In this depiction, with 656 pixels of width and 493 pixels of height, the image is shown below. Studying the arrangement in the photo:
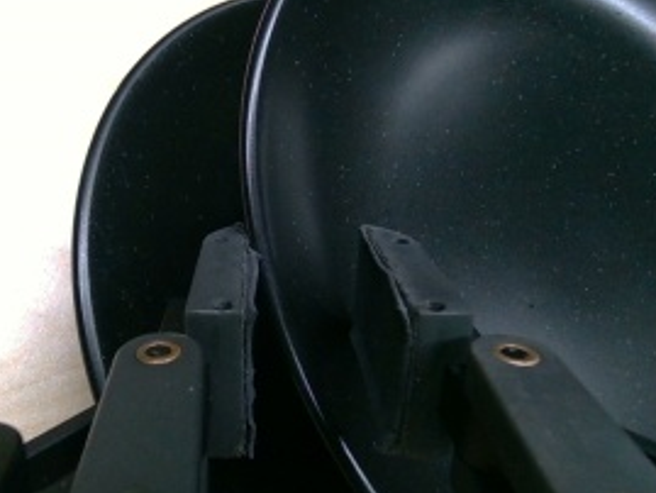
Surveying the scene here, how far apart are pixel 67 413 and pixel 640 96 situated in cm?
20.7

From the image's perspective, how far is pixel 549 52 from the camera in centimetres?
18.9

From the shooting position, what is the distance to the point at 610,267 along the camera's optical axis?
17.6 cm

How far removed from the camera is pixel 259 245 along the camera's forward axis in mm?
97

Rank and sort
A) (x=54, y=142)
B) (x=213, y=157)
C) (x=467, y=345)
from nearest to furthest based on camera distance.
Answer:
(x=467, y=345), (x=213, y=157), (x=54, y=142)

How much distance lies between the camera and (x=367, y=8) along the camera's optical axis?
0.496 ft

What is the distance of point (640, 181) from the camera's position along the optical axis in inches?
7.49

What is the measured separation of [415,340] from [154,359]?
0.036m

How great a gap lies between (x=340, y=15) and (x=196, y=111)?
4.6cm

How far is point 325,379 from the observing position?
95mm

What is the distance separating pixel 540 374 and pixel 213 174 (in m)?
0.086

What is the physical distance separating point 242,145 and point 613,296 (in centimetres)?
12.8

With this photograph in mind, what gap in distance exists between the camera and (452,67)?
0.174 metres

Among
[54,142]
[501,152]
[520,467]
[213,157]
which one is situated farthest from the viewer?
[501,152]

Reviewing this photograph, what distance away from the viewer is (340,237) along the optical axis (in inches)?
5.02

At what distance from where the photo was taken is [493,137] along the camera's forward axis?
175 mm

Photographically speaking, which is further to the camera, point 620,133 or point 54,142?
point 620,133

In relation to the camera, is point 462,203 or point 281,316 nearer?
point 281,316

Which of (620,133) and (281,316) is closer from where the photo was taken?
(281,316)

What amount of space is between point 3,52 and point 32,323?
93 millimetres

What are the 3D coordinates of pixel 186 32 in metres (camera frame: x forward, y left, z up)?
(0.139, 0.038, 0.058)

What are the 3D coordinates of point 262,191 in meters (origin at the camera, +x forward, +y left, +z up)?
(0.103, 0.013, 0.011)

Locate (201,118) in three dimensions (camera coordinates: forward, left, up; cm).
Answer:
(13.4, 3.3, 3.3)
